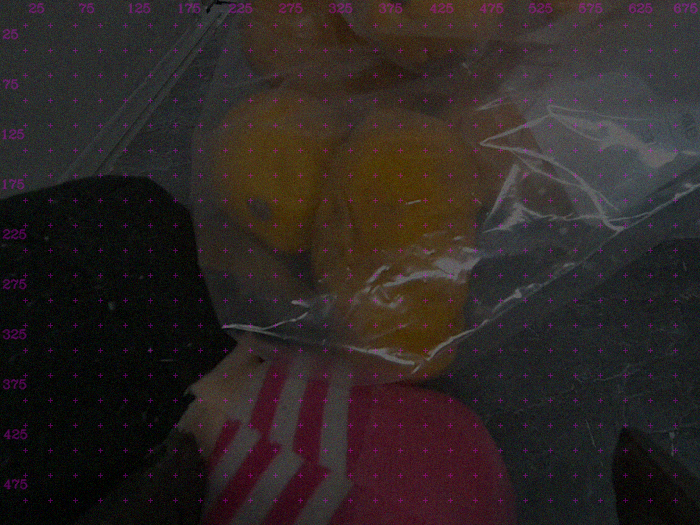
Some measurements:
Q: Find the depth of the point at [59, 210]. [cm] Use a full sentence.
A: Measured from the camera, the point at [59, 210] is 10.5 centimetres away.
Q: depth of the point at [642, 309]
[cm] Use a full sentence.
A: Looking through the camera, the point at [642, 309] is about 16.4 centimetres away.
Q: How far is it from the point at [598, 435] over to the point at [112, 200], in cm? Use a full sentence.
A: distance from the point at [598, 435] to the point at [112, 200] is roughly 17.1 centimetres
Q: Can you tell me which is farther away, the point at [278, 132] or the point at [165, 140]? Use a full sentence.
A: Ranking the point at [278, 132] and the point at [165, 140] by depth, the farther comes out as the point at [165, 140].
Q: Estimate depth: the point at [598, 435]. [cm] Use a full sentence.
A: From the look of it, the point at [598, 435] is 14.6 centimetres from the camera.
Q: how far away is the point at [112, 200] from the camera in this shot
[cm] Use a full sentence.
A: The range from the camera to the point at [112, 200] is 11.4 centimetres.
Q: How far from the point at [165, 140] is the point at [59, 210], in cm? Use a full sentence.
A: The actual distance between the point at [59, 210] and the point at [165, 140] is close to 17.7 centimetres.
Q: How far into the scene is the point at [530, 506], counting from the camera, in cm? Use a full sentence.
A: From where the picture was taken, the point at [530, 506] is about 14.0 centimetres away.
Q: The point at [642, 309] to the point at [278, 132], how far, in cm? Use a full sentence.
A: A straight line from the point at [642, 309] to the point at [278, 132] would be 16.2 centimetres long.
